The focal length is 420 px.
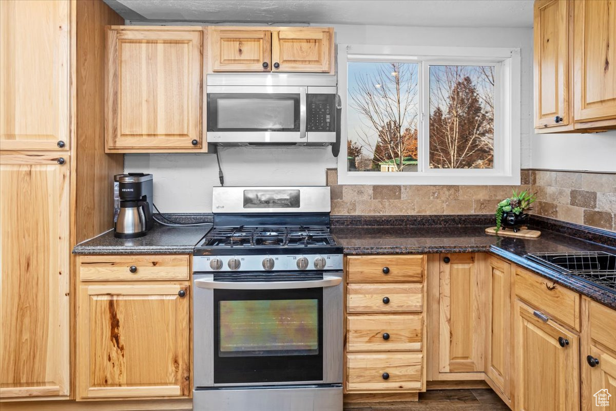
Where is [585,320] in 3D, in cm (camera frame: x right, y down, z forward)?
(100, 41, 153)

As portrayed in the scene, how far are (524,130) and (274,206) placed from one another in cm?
180

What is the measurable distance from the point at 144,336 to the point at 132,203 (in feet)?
2.46

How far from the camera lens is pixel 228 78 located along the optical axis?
8.12ft

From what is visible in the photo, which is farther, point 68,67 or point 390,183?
point 390,183

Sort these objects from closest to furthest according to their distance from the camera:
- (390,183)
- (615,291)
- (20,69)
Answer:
(615,291), (20,69), (390,183)

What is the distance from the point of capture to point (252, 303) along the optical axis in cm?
216

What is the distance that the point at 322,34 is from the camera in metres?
2.48

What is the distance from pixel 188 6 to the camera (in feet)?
8.29

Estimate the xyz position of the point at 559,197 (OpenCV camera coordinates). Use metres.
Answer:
(1.57, -0.05, 2.65)

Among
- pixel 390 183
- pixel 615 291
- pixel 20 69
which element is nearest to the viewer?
pixel 615 291

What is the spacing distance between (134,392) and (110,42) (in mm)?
1952

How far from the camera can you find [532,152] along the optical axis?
293cm

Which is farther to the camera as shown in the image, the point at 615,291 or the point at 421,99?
the point at 421,99

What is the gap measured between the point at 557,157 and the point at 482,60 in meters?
0.84

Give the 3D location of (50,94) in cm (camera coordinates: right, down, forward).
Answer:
(-131, -56, 216)

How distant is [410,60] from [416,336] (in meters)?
1.83

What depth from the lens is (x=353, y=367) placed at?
2.26 m

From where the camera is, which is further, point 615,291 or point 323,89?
point 323,89

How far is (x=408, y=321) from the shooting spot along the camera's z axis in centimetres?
226

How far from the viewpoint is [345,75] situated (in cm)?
282

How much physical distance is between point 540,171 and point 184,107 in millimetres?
2347

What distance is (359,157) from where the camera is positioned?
2.96 meters
